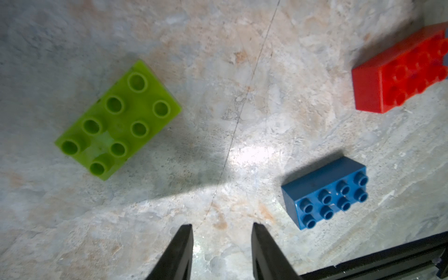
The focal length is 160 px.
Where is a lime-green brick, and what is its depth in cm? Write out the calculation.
Location: (137, 107)
Edge pixels: (79, 162), (161, 84)
Apparent size = sqrt((161 - 79)^2 + (162 - 84)^2) = 113 px
Actual size ≈ 6.2 cm
Distance from the camera = focal length * actual size / apparent size = 160 * 6.2 / 113 = 8.8 cm
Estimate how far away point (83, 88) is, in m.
0.09
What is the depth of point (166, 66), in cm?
9.1
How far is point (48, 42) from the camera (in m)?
0.08
